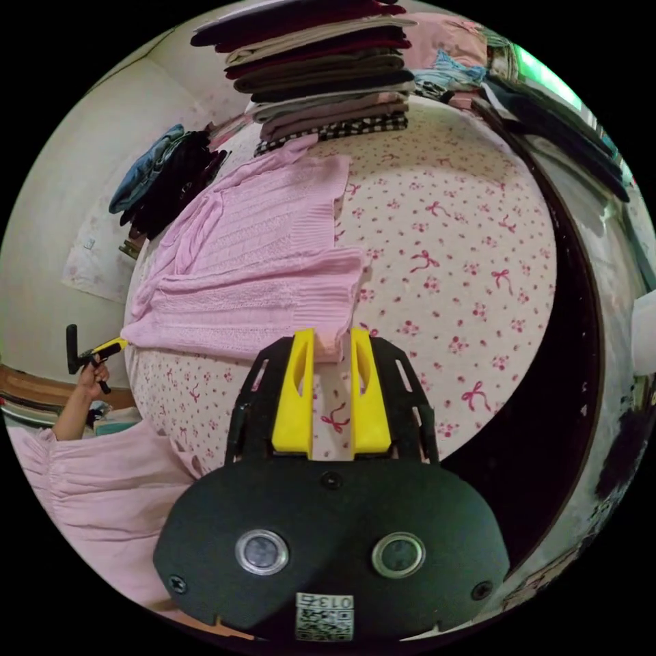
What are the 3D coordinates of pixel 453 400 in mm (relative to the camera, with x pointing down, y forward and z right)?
(65, 154, 119)

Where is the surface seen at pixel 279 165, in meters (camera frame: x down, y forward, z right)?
(-0.352, 0.305, -0.104)

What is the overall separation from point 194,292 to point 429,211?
1.267 ft

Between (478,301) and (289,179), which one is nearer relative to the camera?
(478,301)

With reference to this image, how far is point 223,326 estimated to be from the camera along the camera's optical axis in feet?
0.821

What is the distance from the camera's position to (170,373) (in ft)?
0.981

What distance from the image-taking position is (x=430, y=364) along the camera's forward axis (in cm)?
16.9

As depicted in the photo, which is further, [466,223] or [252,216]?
[252,216]

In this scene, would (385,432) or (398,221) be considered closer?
(385,432)

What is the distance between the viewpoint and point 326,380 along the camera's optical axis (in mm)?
196

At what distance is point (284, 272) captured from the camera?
230 mm

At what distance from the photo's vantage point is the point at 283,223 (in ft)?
0.860

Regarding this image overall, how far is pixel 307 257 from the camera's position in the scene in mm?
219

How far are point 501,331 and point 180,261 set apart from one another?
0.573 meters

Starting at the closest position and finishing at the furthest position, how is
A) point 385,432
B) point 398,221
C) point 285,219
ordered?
point 385,432 < point 398,221 < point 285,219

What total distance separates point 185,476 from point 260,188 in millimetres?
568

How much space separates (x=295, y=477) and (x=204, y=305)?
311mm

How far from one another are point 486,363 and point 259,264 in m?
0.302

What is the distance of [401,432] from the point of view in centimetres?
6.2

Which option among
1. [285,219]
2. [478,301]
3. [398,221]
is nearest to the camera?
[478,301]

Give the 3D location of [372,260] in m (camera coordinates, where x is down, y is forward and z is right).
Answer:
(-0.083, 0.208, 0.050)

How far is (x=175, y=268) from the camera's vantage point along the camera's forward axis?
34.5 cm

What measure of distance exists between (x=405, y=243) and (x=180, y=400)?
0.436 m
